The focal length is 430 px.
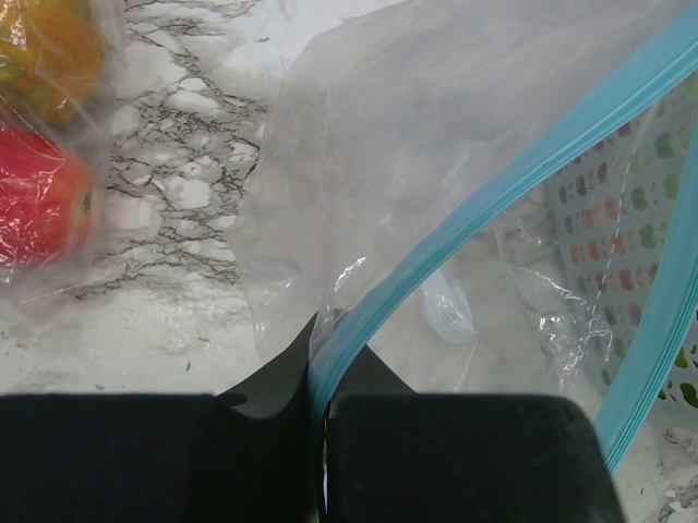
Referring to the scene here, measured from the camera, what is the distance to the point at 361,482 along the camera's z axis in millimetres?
29

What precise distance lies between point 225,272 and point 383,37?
0.709 feet

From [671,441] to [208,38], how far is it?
0.465m

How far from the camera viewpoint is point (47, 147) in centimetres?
22.3

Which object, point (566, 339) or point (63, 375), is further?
point (566, 339)

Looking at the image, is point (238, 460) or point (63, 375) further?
point (63, 375)

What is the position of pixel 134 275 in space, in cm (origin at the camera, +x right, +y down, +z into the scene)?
(-14.5, 0.5, 28.2)

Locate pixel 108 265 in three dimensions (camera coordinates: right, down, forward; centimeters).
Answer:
(-16.2, -0.1, 28.0)

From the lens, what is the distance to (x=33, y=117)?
219 mm

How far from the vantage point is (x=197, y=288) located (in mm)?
288

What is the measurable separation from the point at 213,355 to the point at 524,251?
24.0cm

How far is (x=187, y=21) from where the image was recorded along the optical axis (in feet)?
1.018

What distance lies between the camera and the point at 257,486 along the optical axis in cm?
4.7

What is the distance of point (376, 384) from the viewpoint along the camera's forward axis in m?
0.083

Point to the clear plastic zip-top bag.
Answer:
[436,143]

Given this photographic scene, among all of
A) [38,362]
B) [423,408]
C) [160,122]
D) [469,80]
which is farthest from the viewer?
[469,80]

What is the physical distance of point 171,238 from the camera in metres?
0.289

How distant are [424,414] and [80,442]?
0.084 feet
